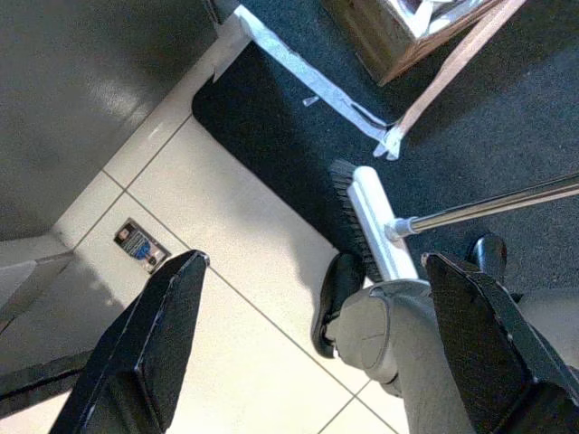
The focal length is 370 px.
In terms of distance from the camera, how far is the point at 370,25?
542 millimetres

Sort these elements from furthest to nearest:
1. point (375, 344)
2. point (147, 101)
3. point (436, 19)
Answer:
1. point (147, 101)
2. point (436, 19)
3. point (375, 344)

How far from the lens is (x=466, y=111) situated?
0.667 metres

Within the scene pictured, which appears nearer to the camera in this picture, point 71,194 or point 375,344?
point 375,344

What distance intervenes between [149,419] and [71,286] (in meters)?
0.725

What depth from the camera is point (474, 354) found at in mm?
82

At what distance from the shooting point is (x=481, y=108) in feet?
2.193

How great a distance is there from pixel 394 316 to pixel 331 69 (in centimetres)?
51.7

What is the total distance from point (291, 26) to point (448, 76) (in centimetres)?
29.7

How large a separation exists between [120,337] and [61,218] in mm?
721

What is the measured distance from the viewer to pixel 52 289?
2.216 ft

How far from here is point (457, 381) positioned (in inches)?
3.53

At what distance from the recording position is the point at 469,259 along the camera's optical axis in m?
0.676

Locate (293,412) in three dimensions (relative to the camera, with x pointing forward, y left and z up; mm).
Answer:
(690, 7, -372)

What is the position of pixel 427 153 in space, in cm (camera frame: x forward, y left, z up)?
(66.7, -23.8, 11.6)

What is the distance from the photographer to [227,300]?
679 millimetres

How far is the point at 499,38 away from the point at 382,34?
285 mm

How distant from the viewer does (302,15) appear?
2.147 feet

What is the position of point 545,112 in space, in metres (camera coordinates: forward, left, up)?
(0.672, -0.458, 0.192)

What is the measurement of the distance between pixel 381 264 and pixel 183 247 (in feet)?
1.168

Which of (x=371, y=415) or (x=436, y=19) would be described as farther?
(x=371, y=415)

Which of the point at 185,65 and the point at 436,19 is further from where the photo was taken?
the point at 185,65

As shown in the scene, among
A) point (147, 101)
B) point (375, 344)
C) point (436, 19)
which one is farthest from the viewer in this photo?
point (147, 101)
